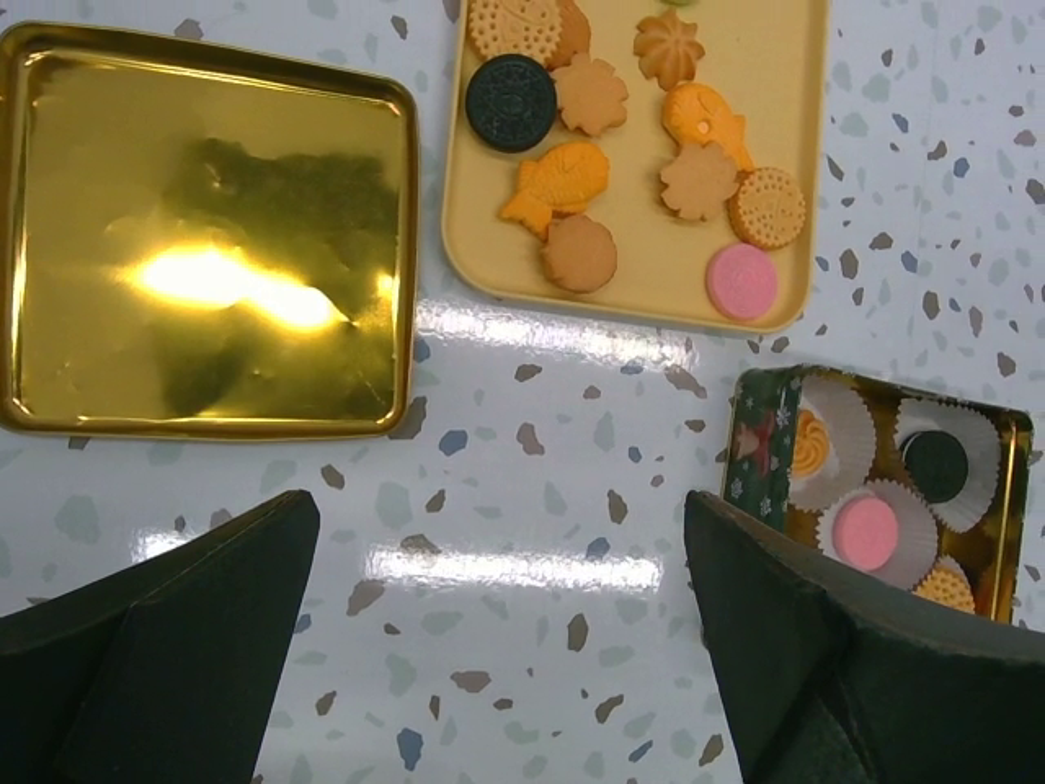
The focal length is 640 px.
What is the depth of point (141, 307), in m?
0.285
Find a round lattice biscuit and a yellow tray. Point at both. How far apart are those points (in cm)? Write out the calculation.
Round lattice biscuit: at (502, 25), depth ≈ 31.9 cm
Yellow tray: at (208, 208), depth ≈ 29.4 cm
Offset across the image ≈ 16.8 cm
Depth offset = 31.9 - 29.4 = 2.5 cm
Straight-line distance = √(offset across the image² + depth offset²) = √(16.8² + 2.5²) = 17.0 cm
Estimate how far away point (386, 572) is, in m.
0.316
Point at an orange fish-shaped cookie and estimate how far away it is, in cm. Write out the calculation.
Position in the image: (557, 183)
Edges: (507, 220), (600, 151)
Apparent size = √((600 - 507)² + (220 - 151)²) = 116 px
Real size ≈ 6.0 cm
Distance from the camera = focal length × real size / apparent size = 640 × 6.0 / 116 = 33.1 cm
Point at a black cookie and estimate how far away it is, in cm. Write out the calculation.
Position in the image: (510, 98)
Edges: (511, 54), (511, 152)
Apparent size = 152 - 54 = 98 px
Real size ≈ 4.6 cm
Distance from the camera = focal length × real size / apparent size = 640 × 4.6 / 98 = 30.0 cm
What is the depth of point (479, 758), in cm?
32.9
